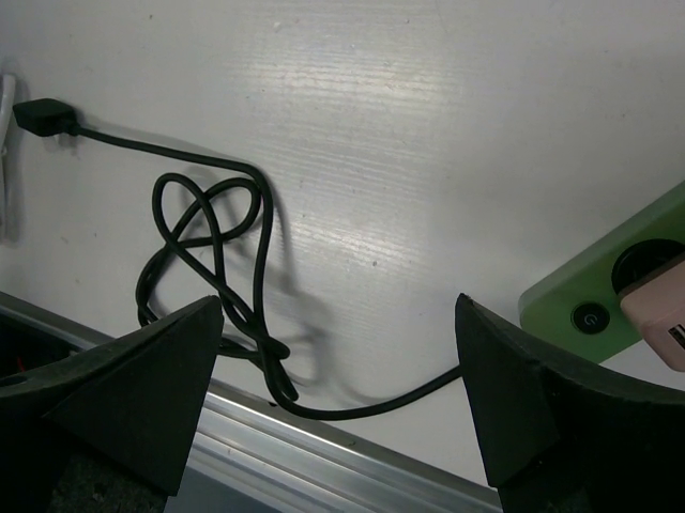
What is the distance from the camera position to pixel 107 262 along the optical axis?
0.38 m

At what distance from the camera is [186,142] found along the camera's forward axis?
0.32 m

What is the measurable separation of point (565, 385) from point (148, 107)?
0.35 m

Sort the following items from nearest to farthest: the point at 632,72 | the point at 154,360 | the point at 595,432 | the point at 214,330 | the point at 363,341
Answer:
the point at 595,432 < the point at 154,360 < the point at 214,330 < the point at 632,72 < the point at 363,341

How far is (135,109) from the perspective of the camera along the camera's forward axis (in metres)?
0.33

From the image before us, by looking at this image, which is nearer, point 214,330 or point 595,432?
point 595,432

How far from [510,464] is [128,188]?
35.4cm

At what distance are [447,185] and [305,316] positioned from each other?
140 mm

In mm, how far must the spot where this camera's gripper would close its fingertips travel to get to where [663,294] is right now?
137

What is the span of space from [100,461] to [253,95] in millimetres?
257

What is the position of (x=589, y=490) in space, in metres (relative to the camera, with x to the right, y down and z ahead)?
(0.039, 0.038, 0.067)

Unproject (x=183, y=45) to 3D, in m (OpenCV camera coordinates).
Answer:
(-0.121, -0.151, 0.300)

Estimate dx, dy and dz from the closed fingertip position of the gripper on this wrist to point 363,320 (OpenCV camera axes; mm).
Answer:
(14, 28, 145)

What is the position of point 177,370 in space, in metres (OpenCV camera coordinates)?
(-0.046, 0.031, 0.112)

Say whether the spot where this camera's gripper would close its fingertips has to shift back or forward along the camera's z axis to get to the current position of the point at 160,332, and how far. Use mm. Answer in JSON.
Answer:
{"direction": "back", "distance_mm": 44}

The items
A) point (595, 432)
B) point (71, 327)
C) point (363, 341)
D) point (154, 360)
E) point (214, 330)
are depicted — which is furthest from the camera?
point (71, 327)

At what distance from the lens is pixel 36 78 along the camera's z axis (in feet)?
1.19

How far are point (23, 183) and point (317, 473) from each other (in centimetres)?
38.6

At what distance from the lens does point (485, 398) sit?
112 mm

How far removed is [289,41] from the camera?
27.0cm

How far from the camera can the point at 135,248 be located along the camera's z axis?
363 mm

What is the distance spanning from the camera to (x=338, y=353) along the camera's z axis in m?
0.31

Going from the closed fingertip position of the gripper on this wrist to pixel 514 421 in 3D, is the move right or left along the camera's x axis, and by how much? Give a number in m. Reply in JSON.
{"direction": "right", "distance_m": 0.042}

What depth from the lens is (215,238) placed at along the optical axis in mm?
304

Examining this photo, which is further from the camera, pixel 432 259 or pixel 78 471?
pixel 432 259

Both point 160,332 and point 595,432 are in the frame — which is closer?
point 595,432

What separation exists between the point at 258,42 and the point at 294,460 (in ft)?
1.05
